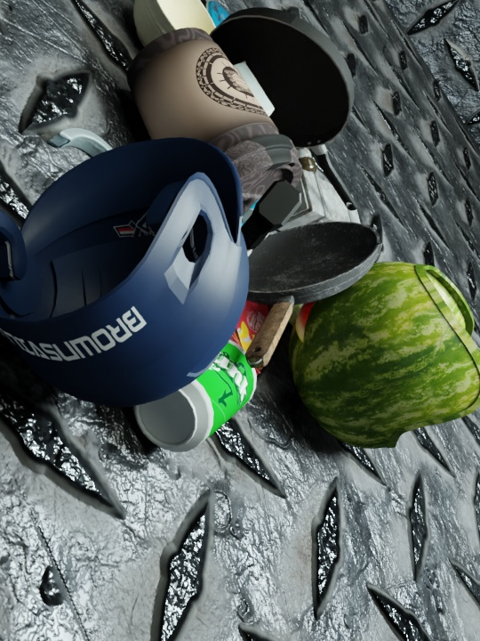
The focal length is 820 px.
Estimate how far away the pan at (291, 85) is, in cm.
118.0
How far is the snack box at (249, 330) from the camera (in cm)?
107.2
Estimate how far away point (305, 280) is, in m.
0.968
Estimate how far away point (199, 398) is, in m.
0.814
